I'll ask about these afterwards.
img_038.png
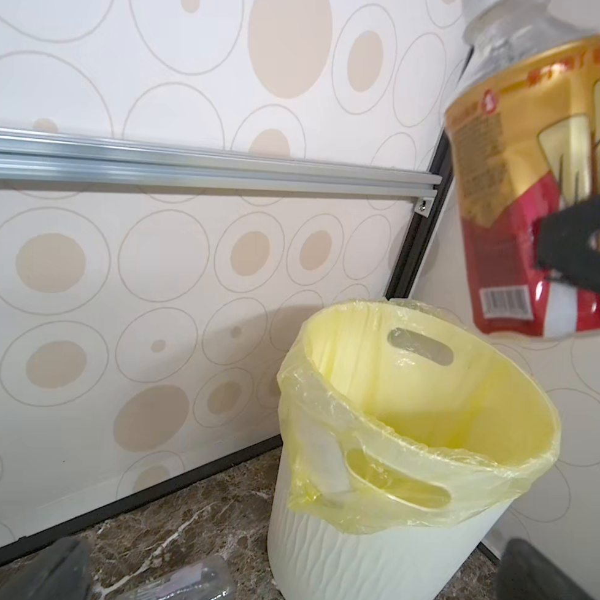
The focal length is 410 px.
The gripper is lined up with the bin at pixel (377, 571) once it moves 8.4 centimeters to the right and 28.3 centimeters down.
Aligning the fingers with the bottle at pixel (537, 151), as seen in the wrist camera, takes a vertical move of 7.5 centimeters up.
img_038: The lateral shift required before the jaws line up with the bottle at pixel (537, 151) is 8.6 centimeters to the right.
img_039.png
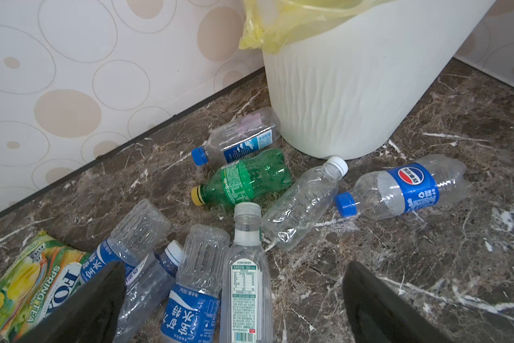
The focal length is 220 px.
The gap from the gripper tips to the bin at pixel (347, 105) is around 23.7 centimeters.
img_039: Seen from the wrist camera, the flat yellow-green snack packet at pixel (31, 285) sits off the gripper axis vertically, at 24.0 centimeters down.
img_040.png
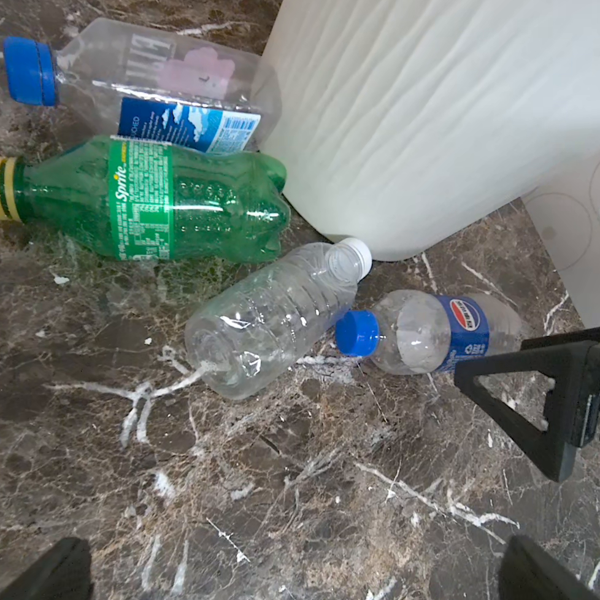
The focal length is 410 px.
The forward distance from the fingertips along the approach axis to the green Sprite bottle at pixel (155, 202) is 15.7 centimeters.
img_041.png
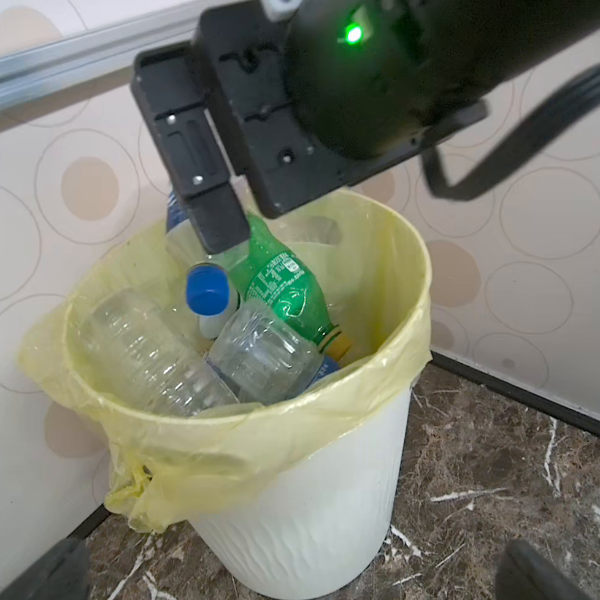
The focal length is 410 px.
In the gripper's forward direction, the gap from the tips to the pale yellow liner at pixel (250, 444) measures 10.4 centimeters.
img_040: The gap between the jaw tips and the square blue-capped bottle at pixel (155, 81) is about 25.3 centimeters.
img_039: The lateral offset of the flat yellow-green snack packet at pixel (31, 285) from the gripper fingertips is 31.0 centimeters to the left.
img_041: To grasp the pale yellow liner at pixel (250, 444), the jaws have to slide left.
